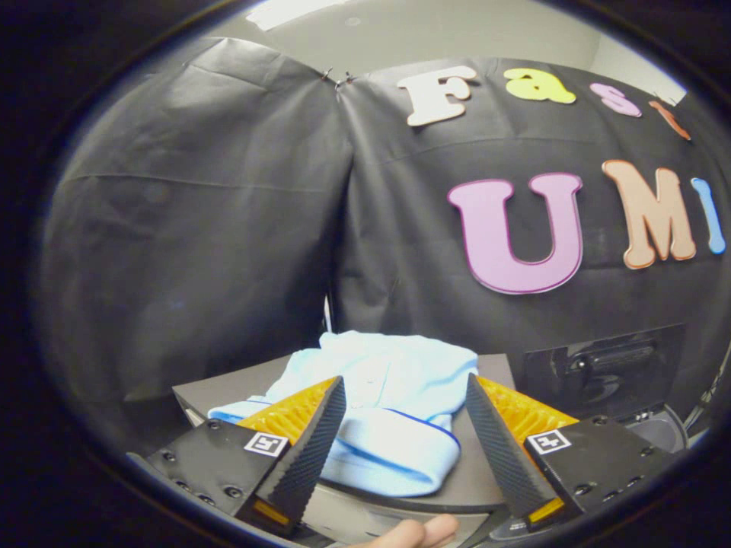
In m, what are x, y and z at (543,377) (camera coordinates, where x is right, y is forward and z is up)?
(0.270, 0.285, -0.189)

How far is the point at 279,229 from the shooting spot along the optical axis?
1.584 ft

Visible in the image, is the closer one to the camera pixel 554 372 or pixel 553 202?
pixel 554 372

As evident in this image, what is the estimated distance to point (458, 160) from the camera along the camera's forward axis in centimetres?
53.1

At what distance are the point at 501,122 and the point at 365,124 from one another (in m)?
0.399

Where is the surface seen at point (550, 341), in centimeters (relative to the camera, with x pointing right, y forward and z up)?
(41.8, 43.9, -17.9)

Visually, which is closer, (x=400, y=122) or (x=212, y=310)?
(x=212, y=310)

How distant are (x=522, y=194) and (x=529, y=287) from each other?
0.247m

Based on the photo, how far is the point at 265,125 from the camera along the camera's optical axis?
17.81 inches

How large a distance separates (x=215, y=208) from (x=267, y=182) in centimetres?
13.3

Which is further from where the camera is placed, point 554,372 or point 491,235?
point 491,235

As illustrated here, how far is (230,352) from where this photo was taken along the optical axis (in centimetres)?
38.3

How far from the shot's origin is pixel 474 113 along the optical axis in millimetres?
496

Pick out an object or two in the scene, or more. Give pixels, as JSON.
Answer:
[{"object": "washing machine lid", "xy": [479, 479]}, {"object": "clothes", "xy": [391, 403]}]

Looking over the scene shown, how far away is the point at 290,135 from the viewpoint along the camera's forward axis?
1.658 ft

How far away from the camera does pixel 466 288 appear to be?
546mm

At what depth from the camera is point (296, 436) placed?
0.250ft

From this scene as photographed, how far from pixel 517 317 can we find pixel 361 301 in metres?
0.379
